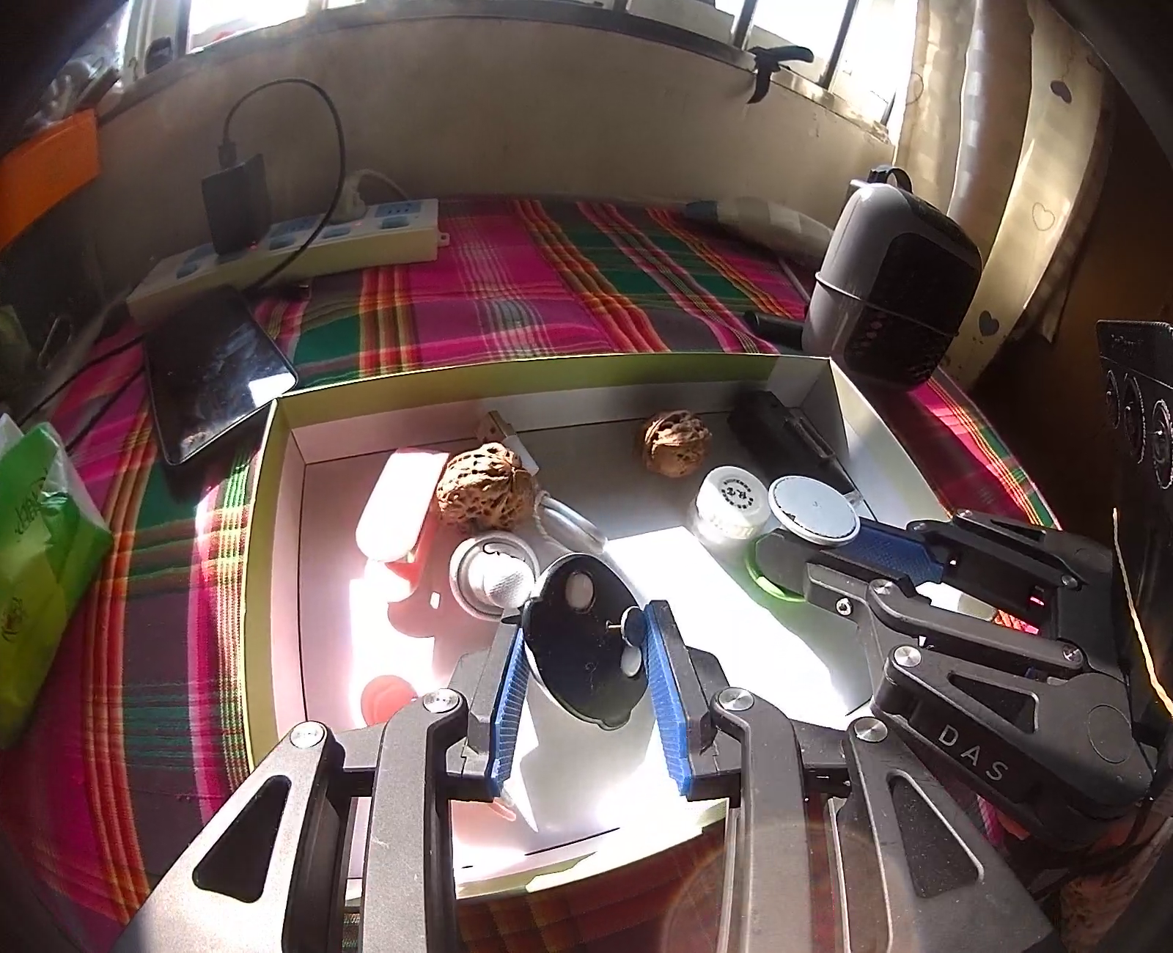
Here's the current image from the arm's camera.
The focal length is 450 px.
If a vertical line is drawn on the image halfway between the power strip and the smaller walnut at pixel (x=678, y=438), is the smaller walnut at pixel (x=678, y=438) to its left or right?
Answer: Right
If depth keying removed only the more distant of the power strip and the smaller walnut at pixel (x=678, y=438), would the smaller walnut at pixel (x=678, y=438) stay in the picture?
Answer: Yes
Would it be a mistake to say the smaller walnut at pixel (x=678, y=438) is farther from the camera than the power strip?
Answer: Yes
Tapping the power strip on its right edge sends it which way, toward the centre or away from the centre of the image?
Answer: Away from the centre
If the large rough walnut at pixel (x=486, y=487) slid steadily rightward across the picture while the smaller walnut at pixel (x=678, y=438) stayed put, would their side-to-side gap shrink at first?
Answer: Yes
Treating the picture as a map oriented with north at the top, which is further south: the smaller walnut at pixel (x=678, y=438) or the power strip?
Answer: The smaller walnut
